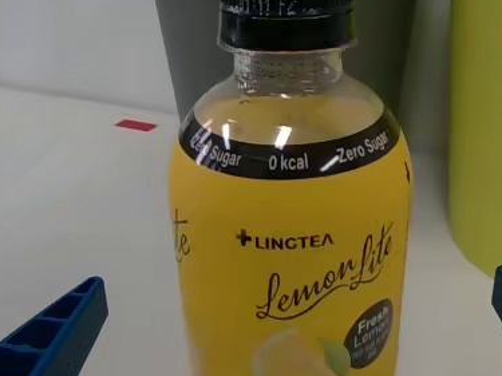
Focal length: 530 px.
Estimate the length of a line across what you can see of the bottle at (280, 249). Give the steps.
True span ≈ 5.7 cm
Edge pixels: (176, 249), (406, 249)
Span in the image = 406 - 176 = 230 px
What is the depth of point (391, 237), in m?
0.122
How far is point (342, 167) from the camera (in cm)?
11.1
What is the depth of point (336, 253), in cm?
11.3
